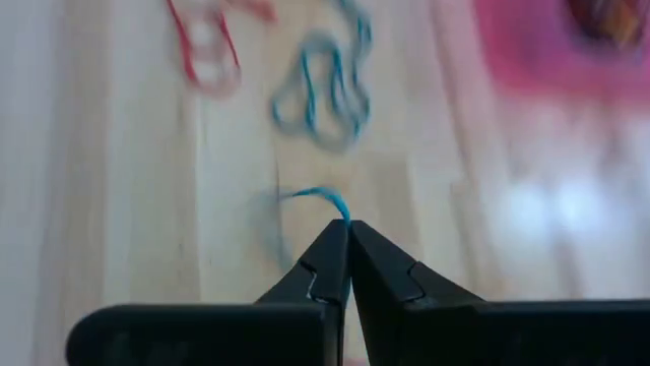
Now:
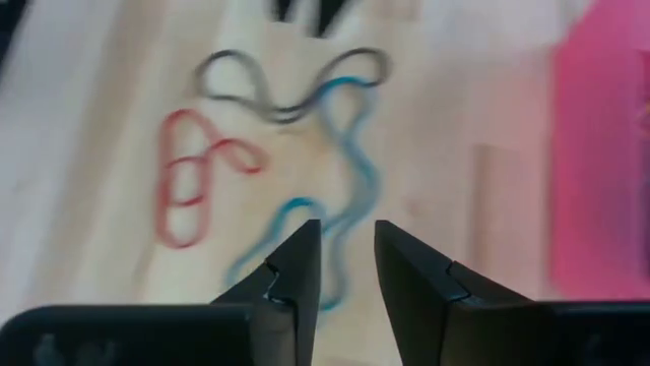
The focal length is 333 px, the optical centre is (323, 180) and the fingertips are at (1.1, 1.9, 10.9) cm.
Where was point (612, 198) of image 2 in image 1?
out of view
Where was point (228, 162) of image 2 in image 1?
[240, 8]
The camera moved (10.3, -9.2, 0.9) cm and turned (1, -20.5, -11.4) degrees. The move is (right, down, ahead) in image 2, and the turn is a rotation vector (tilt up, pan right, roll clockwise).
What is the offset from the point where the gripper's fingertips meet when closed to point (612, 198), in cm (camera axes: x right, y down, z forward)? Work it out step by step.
Match in image 1: out of view, so can't triangulate
Estimated depth ~ 14.2 cm
Right of the camera ~ 12.6 cm
Down from the camera ~ 0.8 cm
Offset = (right, down, depth) - fingertips = (12.6, 0.8, 14.2) - (1.1, 1.9, 10.9) = (11.5, -1.1, 3.3) cm
Would closing now pinch that exact spot? no
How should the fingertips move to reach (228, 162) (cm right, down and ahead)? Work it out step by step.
Match in image 1: (240, 8)
Lens distortion: small
With the camera's turn undone = (240, 8) rotated by (-1, 20.5, 11.4) degrees = (395, 15)
Parallax in x = 395 - 228 = 167 px
Pixels from centre = 395 - 323 = 72 px
Depth = (focal length * move right - pixels from centre * move ahead) / parallax = (333 * 10.3 - 72 * 0.9) / 167 = (3429.9 - 64.8) / 167 = 3365.1 / 167 = 20.2 cm
Right of the camera = (x - centre x) * depth / focal length = (228 - 323) * 20.2 / 333 = -5.8 cm
Down from the camera = (y - centre y) * depth / focal length = (162 - 180) * 20.2 / 333 = -1.1 cm
Offset = (right, down, depth) - fingertips = (-5.8, -1.1, 20.2) - (1.1, 1.9, 10.9) = (-6.9, -3.0, 9.3) cm
Would closing now pinch that exact spot? no
